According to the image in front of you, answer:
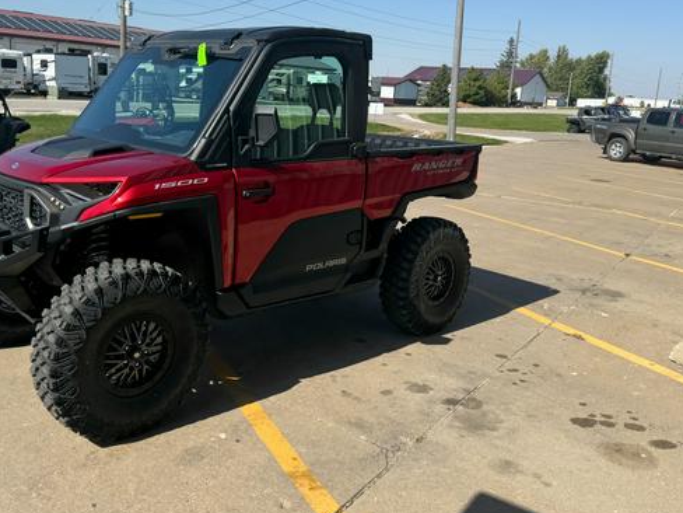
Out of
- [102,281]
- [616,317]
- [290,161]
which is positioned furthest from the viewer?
[616,317]

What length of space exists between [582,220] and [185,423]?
9.35 meters

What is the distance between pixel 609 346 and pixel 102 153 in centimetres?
410

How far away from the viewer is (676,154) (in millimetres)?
21869

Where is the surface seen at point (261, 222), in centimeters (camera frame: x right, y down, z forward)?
(-47, -20, 414)

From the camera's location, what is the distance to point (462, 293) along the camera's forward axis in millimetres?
5812

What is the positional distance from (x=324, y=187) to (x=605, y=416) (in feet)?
7.27

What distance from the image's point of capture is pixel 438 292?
5.72 metres

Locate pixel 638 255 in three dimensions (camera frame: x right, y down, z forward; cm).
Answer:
(376, -1, 931)

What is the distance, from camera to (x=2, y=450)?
3475 millimetres

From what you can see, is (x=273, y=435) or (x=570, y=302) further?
(x=570, y=302)

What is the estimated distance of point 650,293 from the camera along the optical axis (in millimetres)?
7451

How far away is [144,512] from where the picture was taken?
3076mm

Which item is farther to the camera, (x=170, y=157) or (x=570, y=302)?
(x=570, y=302)

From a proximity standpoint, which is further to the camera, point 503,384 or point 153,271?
point 503,384

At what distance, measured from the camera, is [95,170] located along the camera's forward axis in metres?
3.61

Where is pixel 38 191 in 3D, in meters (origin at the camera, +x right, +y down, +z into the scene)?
(-1.58, -0.34, 3.61)

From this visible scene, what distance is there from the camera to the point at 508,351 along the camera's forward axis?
548cm

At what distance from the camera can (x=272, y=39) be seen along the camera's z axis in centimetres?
414

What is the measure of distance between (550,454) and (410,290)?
5.73ft

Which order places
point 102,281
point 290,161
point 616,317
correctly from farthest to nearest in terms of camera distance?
point 616,317 → point 290,161 → point 102,281

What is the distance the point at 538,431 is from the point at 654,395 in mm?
1121

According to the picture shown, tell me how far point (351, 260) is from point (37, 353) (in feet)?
7.22
